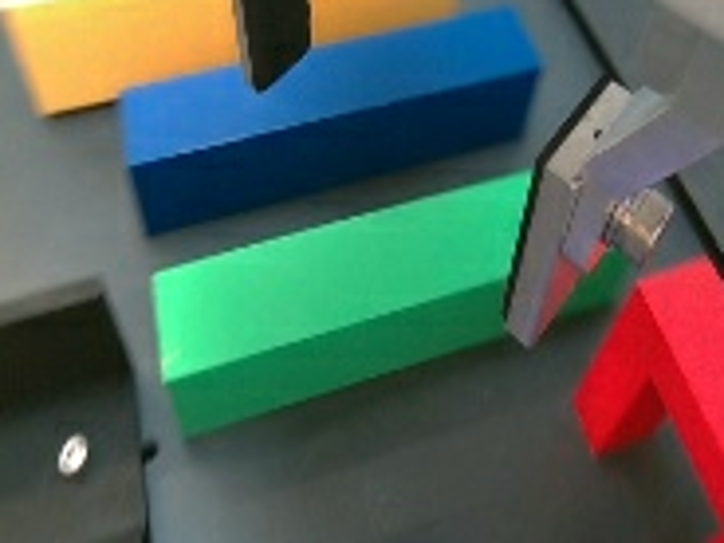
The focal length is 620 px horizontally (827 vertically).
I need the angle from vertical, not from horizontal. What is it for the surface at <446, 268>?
90 degrees
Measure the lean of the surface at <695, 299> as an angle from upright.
90 degrees
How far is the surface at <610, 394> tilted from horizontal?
90 degrees
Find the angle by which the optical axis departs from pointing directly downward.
37 degrees
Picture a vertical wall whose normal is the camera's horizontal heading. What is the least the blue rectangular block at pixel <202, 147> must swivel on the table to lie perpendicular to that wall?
68 degrees
